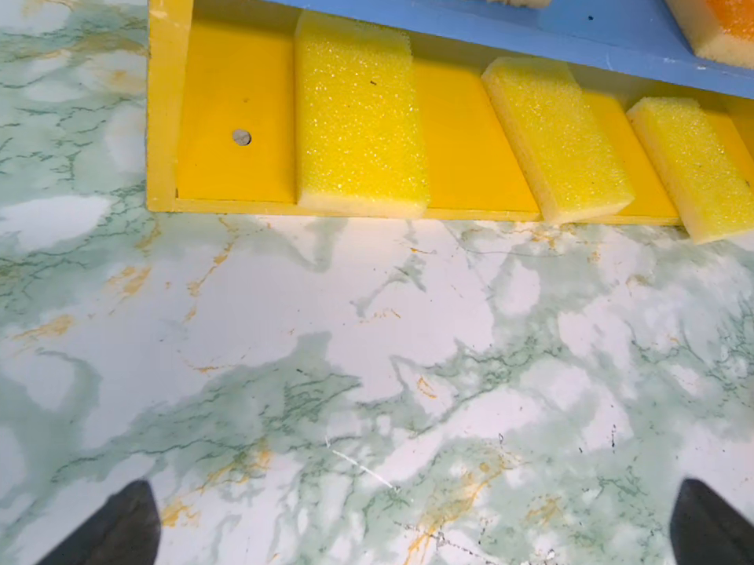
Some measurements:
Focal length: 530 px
the shelved yellow sponge at pixel (x=711, y=194) distance along gripper axis ... 0.30 m
the shelved yellow sponge at pixel (x=711, y=194) left/right of gripper ... right
